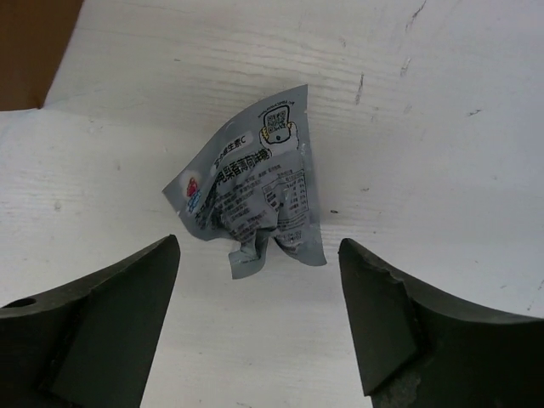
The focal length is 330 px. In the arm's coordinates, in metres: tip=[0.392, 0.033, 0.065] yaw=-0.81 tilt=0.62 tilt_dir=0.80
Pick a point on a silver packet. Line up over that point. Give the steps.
Silver packet: pixel (251, 200)
Spot straight below the gripper: (261, 229)
Offset right in the image ≈ -0.005 m
Offset up in the image ≈ 0.015 m
Image right, in the arm's axes = (cos(yaw), sin(yaw)) = (cos(-0.81), sin(-0.81)) = (0.689, -0.724)
Image up, in the arm's axes = (-sin(yaw), cos(yaw)) = (0.724, 0.689)
Move = offset right × image right + offset up × image up = -0.005 × (0.689, -0.724) + 0.015 × (0.724, 0.689) = (0.007, 0.014) m
Goal = tip + move = (0.392, 0.033) + (0.007, 0.014) = (0.399, 0.047) m
Length of the move = √(0.007² + 0.014²) = 0.016 m
Lined up before moving (within 0.02 m)? 0.016 < 0.02, so yes
